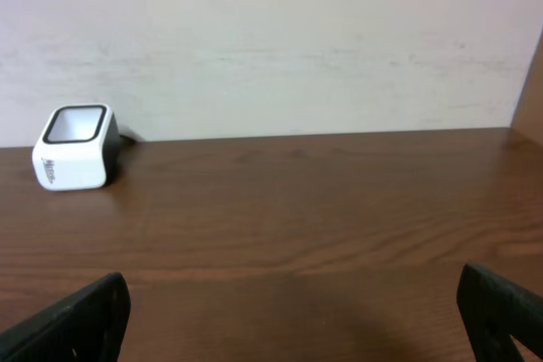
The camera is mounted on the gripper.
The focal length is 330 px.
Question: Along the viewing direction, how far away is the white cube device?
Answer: Approx. 0.428 meters

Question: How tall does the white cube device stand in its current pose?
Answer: Approx. 0.084 meters

